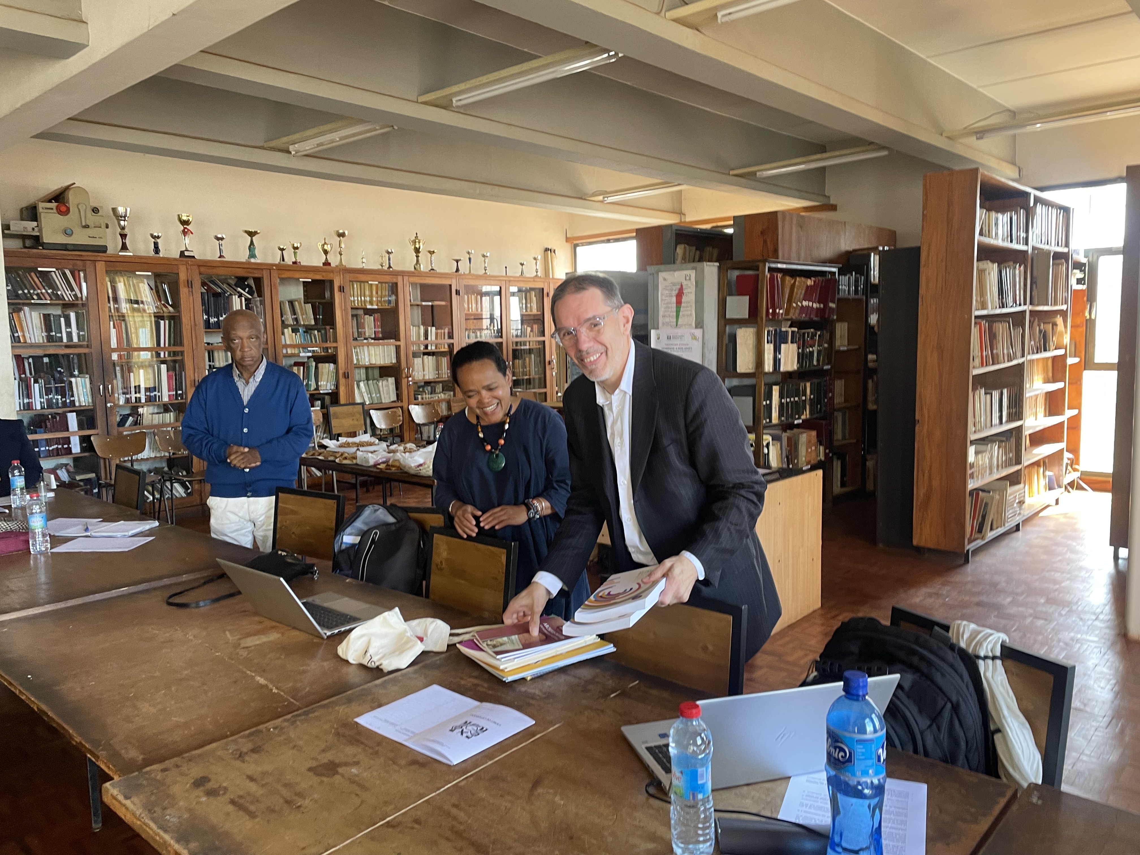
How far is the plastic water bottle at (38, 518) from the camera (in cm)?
338.9
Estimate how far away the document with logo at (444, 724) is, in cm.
171.2
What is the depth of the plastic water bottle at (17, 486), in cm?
407.0
